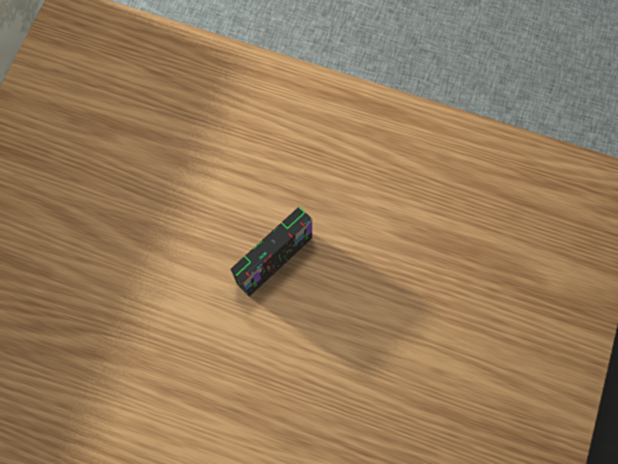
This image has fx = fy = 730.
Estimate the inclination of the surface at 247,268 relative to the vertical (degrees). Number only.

89

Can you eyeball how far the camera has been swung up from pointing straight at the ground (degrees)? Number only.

17

